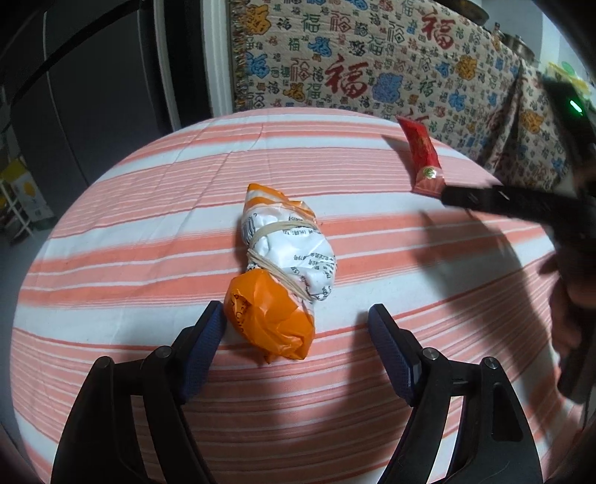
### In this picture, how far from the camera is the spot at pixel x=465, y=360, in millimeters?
102 mm

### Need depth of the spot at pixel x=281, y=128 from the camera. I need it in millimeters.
267 mm

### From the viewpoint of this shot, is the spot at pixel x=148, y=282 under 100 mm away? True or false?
false

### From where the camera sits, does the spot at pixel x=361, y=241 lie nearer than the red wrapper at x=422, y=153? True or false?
true

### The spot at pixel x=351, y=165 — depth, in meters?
0.219 m

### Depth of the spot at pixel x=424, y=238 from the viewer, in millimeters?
163 mm

